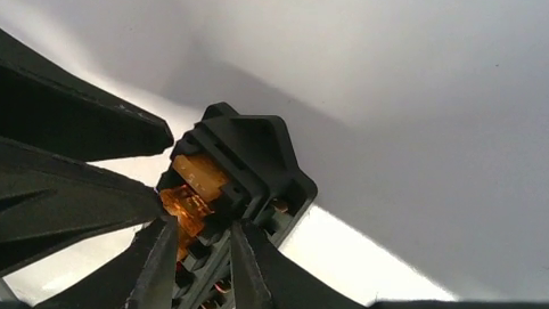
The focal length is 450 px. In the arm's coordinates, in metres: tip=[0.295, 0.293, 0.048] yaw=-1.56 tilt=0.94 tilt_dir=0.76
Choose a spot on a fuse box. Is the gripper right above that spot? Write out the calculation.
Fuse box: pixel (244, 175)
Going straight down, the gripper lands at: (194, 227)
Error right in the picture: about 0.013 m
Error up in the picture: about 0.018 m
Picture right, in the arm's axes = (cos(yaw), sin(yaw)) = (cos(-1.56), sin(-1.56)) = (0.011, -1.000)
Picture up, in the arm's axes = (-sin(yaw), cos(yaw)) = (1.000, 0.011)
Move = error right * picture right + error up * picture up = 0.013 * (0.011, -1.000) + 0.018 * (1.000, 0.011) = (0.018, -0.013) m
New position = tip + move = (0.295, 0.293) + (0.018, -0.013) = (0.313, 0.280) m
Length of the move = sqrt(0.018^2 + (-0.013)^2) = 0.022 m
Lined up (within 0.02 m)? 0.022 >= 0.02, so no
